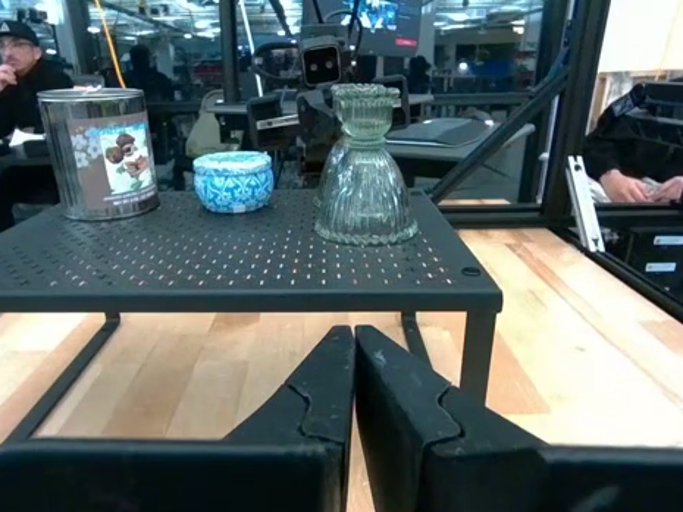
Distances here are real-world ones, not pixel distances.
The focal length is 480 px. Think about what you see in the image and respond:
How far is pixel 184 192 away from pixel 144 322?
15.2 centimetres

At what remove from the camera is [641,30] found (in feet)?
7.91

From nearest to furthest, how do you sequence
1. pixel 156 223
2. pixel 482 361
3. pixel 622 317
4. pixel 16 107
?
pixel 482 361
pixel 156 223
pixel 622 317
pixel 16 107

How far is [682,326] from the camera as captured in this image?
0.49m

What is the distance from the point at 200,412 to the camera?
35.4 centimetres

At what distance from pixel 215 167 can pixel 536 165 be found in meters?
0.74

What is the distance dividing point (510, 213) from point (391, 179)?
0.55 metres

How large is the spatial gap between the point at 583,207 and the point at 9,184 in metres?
2.37

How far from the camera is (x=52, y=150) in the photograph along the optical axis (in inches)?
13.22

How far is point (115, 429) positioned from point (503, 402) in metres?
0.29

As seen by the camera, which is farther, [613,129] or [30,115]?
[30,115]

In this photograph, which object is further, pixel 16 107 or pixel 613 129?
pixel 16 107

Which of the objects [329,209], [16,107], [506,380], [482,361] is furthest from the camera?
[16,107]

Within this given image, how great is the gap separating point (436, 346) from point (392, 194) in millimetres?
193

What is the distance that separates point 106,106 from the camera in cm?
32.5

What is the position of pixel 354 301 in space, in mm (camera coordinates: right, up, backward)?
(6, -23, -238)

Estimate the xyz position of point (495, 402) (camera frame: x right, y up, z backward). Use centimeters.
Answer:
(11.7, -11.3, -37.1)

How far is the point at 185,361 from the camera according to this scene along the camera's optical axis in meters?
0.42

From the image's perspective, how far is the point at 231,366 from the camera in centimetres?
41.3

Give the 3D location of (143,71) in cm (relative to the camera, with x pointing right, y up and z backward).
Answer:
(-139.7, 130.2, -325.0)

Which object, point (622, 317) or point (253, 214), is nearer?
point (253, 214)

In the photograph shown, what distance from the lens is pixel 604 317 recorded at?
19.72 inches

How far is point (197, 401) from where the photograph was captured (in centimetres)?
36.7
